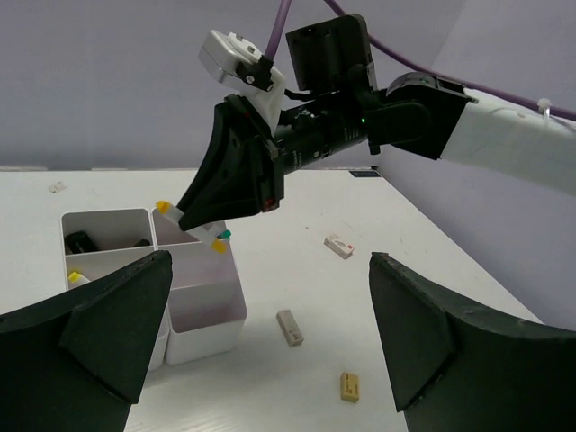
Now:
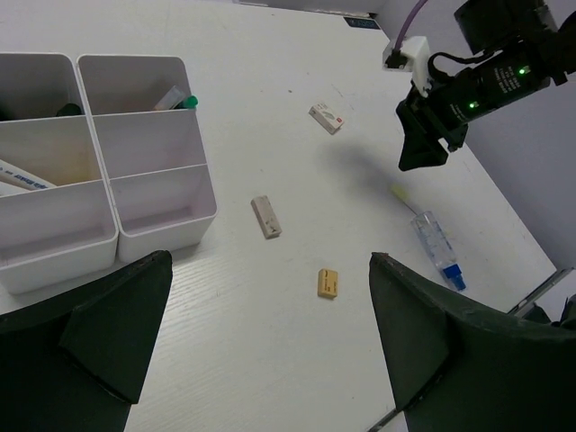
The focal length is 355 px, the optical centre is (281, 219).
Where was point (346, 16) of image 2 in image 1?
[351, 170]
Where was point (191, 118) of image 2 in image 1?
[226, 245]
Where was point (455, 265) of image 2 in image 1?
hidden
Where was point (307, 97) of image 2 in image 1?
[321, 231]
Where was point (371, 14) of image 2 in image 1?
[372, 167]
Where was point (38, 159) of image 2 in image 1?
hidden
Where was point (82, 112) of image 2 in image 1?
[151, 244]
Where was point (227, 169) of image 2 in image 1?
[255, 289]
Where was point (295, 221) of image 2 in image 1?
[316, 331]
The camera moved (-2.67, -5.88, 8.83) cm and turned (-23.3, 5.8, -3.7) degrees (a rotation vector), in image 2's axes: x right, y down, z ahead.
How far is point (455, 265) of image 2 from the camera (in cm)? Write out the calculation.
Match in image 1: hidden, so can't triangulate
Depth by eye ≈ 53.3 cm
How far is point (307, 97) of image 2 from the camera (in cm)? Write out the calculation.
Match in image 1: (321, 231)
Lens distortion: small
Without the rotation = (321, 231) rotated by (23.3, -5.8, 3.7) degrees = (290, 82)
Disparity in x = 290 - 307 = -17 px
Pixels from centre = 290 - 281 = 9 px
Depth = (focal length · move right - pixels from centre · move ahead) / disparity = (355 · (-2.67) - 9 · 8.83) / (-17) = (-947.85 - 79.47) / (-17) = -1027.32 / (-17) = 60.4 cm
